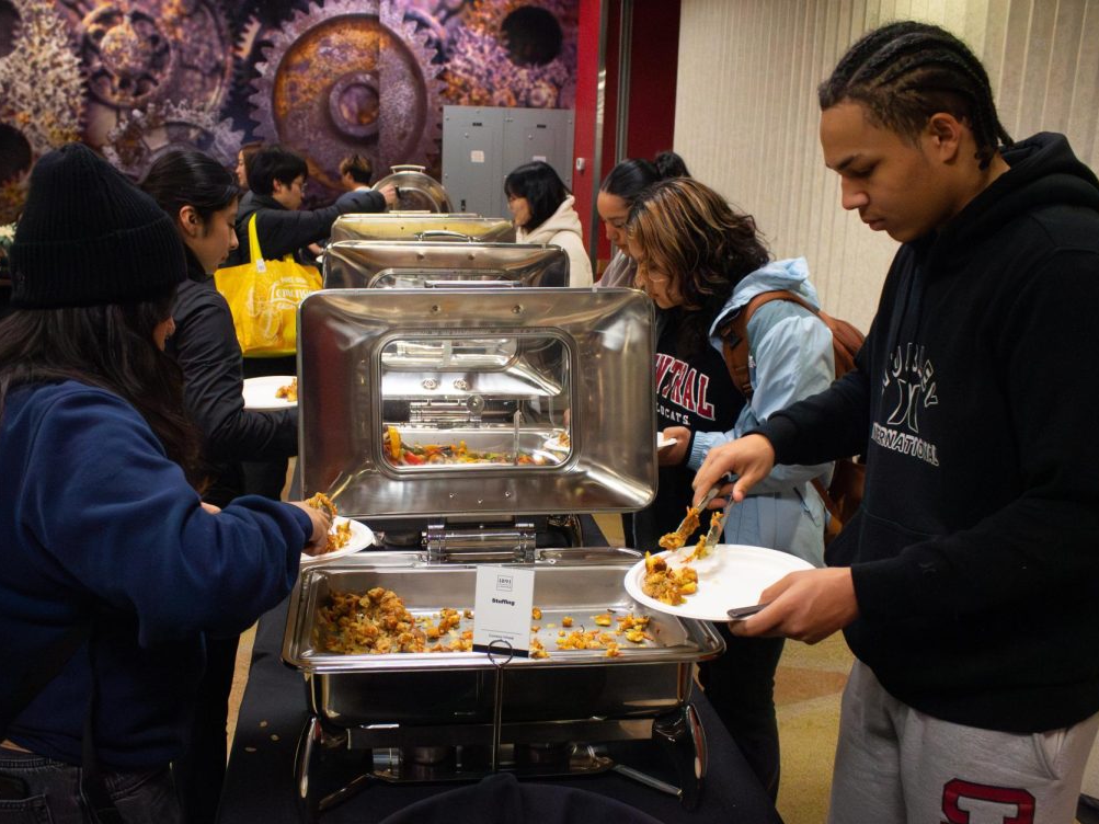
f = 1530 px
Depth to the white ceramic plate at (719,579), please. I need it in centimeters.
Depth: 219.1 centimeters.
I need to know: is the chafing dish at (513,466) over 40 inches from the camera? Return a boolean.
True
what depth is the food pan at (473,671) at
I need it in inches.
77.7 inches from the camera.
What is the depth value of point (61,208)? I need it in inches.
Somewhere near 72.9 inches.
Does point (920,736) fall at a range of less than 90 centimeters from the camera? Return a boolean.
False
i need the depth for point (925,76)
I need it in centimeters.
It's about 188.6 centimeters away.
